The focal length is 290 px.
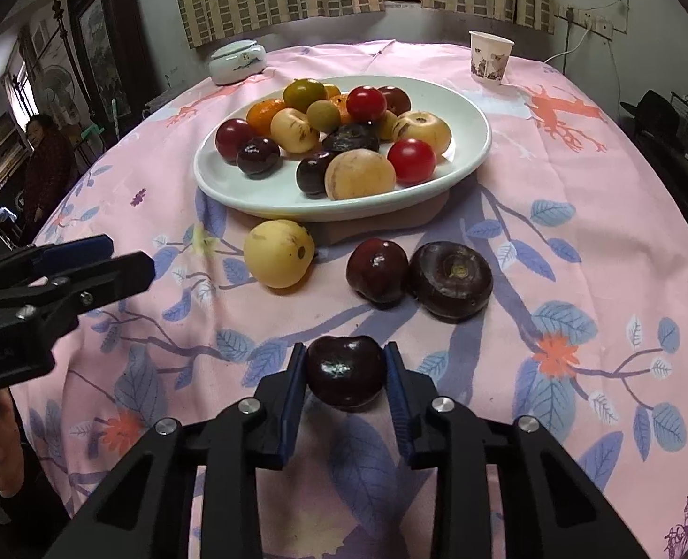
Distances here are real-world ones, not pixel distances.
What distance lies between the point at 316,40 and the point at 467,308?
1.300m

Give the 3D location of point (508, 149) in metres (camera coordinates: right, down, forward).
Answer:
(0.153, -0.121, 0.216)

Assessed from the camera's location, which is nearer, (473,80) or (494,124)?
(494,124)

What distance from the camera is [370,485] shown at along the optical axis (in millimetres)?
98

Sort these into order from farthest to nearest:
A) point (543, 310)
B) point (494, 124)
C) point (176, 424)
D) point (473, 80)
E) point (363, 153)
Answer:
point (473, 80) → point (494, 124) → point (363, 153) → point (543, 310) → point (176, 424)

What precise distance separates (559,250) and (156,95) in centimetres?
194.8

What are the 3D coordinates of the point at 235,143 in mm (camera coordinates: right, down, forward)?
(-95, -118, 220)

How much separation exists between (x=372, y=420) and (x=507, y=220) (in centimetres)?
15.1

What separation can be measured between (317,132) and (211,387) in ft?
0.660

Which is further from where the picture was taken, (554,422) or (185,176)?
(185,176)

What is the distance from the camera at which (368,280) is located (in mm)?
137

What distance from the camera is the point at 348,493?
0.318 feet

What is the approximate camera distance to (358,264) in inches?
5.50

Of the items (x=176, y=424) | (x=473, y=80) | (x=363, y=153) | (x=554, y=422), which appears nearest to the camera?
(x=176, y=424)

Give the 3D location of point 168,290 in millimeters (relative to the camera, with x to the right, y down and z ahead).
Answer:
(-119, 7, 170)

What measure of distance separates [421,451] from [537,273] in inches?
5.22

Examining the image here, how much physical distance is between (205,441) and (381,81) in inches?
14.18

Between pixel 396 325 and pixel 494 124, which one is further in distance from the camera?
pixel 494 124

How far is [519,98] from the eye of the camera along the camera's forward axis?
0.280m

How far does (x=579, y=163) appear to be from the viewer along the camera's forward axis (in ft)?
0.637

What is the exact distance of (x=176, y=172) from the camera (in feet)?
0.886

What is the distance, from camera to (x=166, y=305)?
0.163m

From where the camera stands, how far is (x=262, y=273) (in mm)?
145
